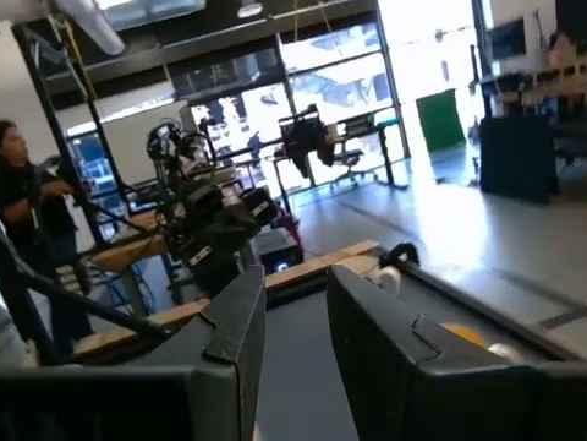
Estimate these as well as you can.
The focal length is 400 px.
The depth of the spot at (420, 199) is 4.07 metres.
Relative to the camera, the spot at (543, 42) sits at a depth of 3.12 metres.
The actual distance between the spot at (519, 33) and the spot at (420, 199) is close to 1.59 metres.
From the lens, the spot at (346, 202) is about 4.56 metres away.
